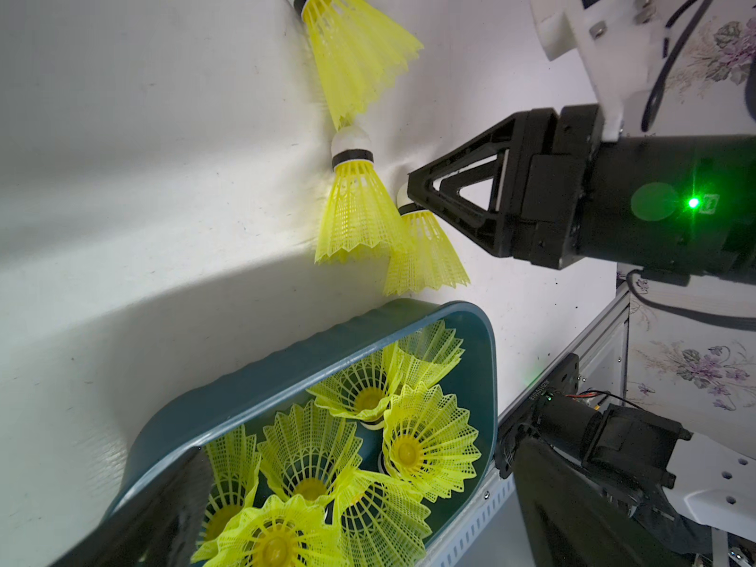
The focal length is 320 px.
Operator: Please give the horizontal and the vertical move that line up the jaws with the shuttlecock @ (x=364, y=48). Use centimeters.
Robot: 0.1 cm to the left, 11.4 cm up
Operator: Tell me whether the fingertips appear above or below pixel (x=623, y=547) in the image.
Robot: above
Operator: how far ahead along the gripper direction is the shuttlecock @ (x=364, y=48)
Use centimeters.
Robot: 13.7 cm
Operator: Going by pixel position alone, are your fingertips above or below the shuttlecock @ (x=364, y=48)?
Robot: below
